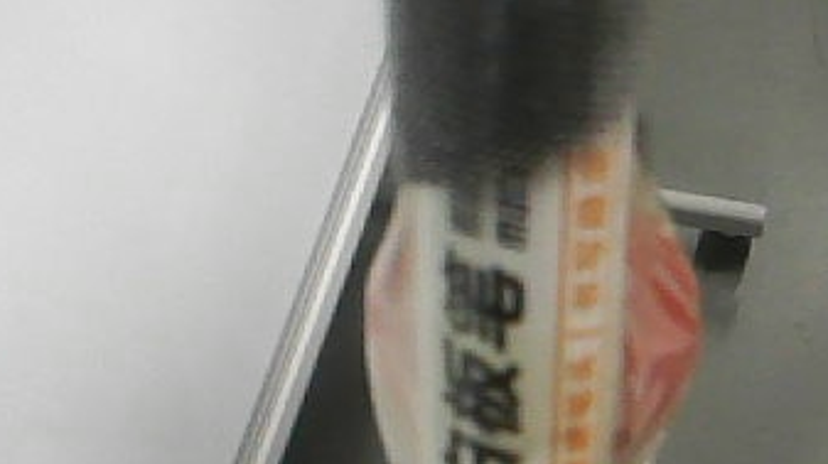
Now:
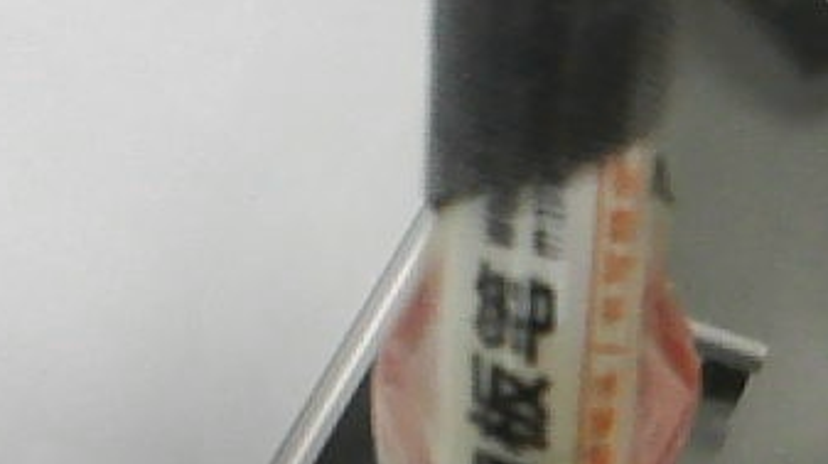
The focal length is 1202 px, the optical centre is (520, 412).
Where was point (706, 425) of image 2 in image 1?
[714, 302]
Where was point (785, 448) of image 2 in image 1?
[798, 309]
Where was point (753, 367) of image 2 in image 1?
[753, 230]
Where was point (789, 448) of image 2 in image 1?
[804, 308]
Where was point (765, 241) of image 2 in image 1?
[748, 93]
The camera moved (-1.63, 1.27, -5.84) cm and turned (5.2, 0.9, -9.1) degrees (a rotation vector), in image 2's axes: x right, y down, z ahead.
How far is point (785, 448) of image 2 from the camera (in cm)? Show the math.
Match in image 1: (798, 309)
Lens distortion: small
Corrected for the turn = (798, 309) rotated by (-5.2, -0.9, 9.1) degrees = (782, 462)
Disparity in y = 462 - 448 = 14 px
Pixels from centre = 462 - 412 = 50 px
Depth = (focal length * move down - pixels from centre * move ahead) / disparity = (1202 * 1.27 - 50 * (-5.84)) / 14 = (1526.54 - (-292)) / 14 = 1818.54 / 14 = 129.9 cm
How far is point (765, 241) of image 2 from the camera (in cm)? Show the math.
Match in image 1: (748, 93)
Lens distortion: small
Corrected for the turn = (748, 93) rotated by (-5.2, -0.9, 9.1) degrees = (763, 245)
Disparity in y = 245 - 241 = 4 px, too small to triangulate
Depth ≈ 144.1 cm
